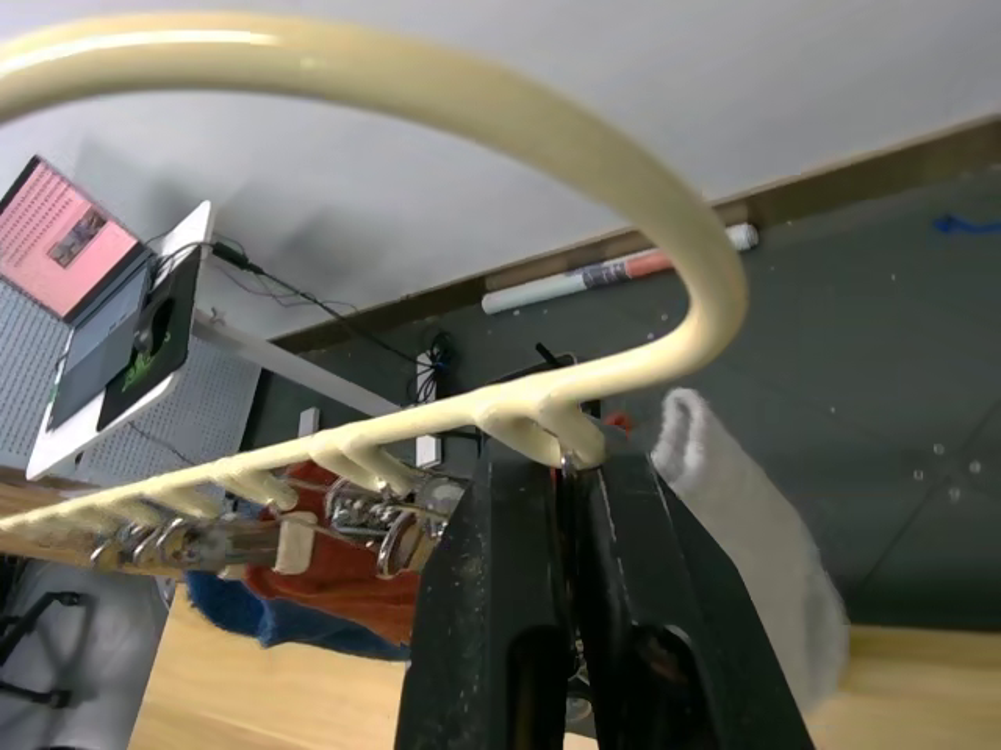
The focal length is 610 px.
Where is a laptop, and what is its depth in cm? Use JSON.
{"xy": [68, 257], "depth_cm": 111.7}
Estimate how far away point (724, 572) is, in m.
0.066
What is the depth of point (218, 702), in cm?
50.8
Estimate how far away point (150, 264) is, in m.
1.042
